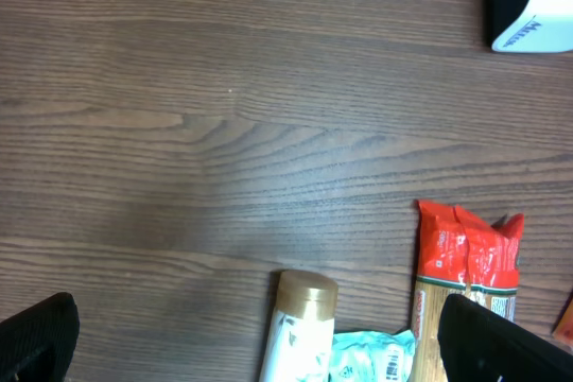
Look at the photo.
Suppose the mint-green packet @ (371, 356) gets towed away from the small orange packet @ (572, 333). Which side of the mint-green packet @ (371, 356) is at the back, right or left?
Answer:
right
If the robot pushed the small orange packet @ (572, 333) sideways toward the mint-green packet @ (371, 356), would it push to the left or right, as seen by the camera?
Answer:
left
